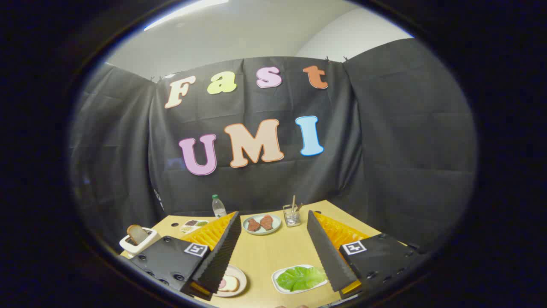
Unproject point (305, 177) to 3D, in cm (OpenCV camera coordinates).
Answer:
(20.8, 14.6, 98.6)

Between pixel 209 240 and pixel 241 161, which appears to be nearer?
pixel 209 240

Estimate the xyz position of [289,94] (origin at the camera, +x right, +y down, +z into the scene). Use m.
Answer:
(0.098, -0.560, 0.945)

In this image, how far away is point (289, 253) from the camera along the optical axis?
0.430 m

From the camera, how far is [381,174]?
82.2cm

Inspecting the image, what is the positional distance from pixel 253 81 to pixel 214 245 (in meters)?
1.132

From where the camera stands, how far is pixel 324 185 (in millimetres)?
963

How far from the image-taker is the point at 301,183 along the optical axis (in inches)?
38.73

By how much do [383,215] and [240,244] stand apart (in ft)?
3.411

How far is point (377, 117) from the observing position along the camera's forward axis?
31.15 inches

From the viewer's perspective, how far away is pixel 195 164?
90.5 centimetres

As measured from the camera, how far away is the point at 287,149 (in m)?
0.965

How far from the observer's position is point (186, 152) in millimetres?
892

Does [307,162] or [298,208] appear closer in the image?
[298,208]

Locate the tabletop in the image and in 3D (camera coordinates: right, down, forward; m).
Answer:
(265, 252), at (-0.045, 0.428, 0.443)

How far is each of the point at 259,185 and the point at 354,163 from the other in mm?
756

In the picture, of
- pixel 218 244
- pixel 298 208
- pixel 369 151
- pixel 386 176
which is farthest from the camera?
pixel 369 151

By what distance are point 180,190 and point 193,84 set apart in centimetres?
100.3
